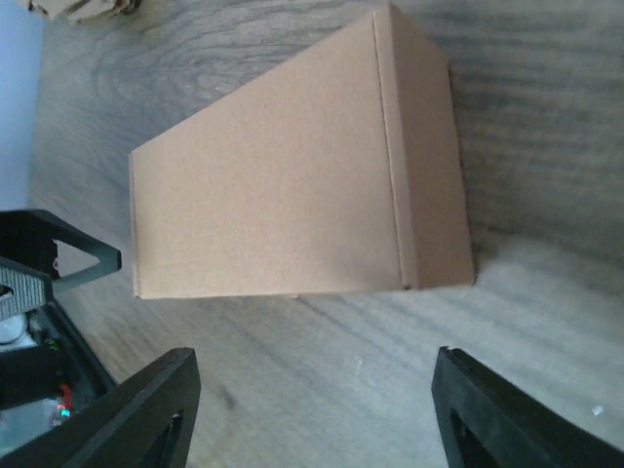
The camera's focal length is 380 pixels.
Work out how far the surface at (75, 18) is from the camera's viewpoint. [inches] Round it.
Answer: Around 13 inches.
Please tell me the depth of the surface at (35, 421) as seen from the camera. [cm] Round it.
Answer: Around 53 centimetres.
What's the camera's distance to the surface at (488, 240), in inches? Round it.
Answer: Around 6 inches.
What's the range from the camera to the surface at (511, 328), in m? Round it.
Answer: Around 0.14 metres.
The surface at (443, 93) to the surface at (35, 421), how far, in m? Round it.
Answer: Around 0.66 metres.
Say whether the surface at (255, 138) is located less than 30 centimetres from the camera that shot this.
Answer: Yes.
